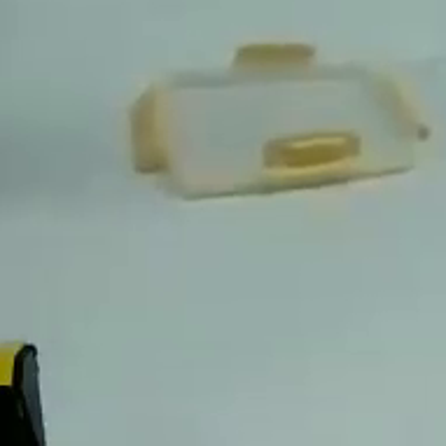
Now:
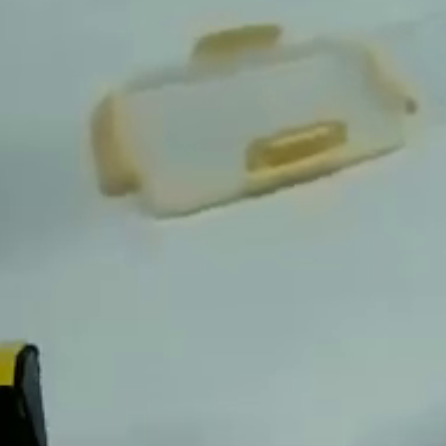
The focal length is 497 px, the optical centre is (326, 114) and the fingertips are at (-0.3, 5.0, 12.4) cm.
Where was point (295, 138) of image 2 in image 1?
[312, 143]
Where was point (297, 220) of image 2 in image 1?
[311, 221]
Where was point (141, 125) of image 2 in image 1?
[179, 117]
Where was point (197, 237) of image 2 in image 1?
[216, 222]
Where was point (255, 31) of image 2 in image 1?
[292, 48]
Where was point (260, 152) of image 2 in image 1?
[279, 151]
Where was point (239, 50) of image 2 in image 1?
[276, 63]
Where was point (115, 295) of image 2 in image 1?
[130, 260]
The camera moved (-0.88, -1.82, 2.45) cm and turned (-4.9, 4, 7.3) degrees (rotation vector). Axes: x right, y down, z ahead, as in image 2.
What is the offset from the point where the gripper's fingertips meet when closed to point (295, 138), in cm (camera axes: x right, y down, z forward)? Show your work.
Same point in image 1: (312, 143)
Lens distortion: small
Corrected for the turn = (312, 143) rotated by (4.9, -4, -7.3) degrees = (278, 104)
Disparity in y = 104 − 138 = -34 px
Pixels from centre = 104 − 114 = -10 px
Depth = (focal length × move down − pixels from centre × move ahead) / disparity = (497 × (-1.82) − (-10) × 2.45) / (-34) = (-904.54 − (-24.5)) / (-34) = -880.04 / (-34) = 25.9 cm
Right of the camera = (x − centre x) × depth / focal length = (295 − 326) × 25.9 / 497 = -1.6 cm
Down from the camera = (y − centre y) × depth / focal length = (138 − 114) × 25.9 / 497 = 1.3 cm
From the fingertips = (right, down, depth) − fingertips = (-1.6, 1.3, 25.9) − (-0.3, 5.0, 12.4) = (-1.3, -3.7, 13.5) cm
If I closed now, would that point be between the fingertips? no
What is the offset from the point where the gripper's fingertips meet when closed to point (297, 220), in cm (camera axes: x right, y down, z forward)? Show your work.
Same point in image 1: (311, 221)
Lens distortion: small
Corrected for the turn = (311, 221) rotated by (4.9, -4, -7.3) degrees = (288, 181)
Disparity in y = 181 − 220 = -39 px
Pixels from centre = 181 − 114 = 67 px
Depth = (focal length × move down − pixels from centre × move ahead) / disparity = (497 × (-1.82) − 67 × 2.45) / (-39) = (-904.54 − 164.15) / (-39) = -1068.69 / (-39) = 27.4 cm
Right of the camera ≈ -1.6 cm
Down from the camera ≈ 6.0 cm
From the fingertips = (right, down, depth) − fingertips = (-1.6, 6.0, 27.4) − (-0.3, 5.0, 12.4) = (-1.3, 1.0, 15.0) cm
If I closed now, would that point be between the fingertips? no
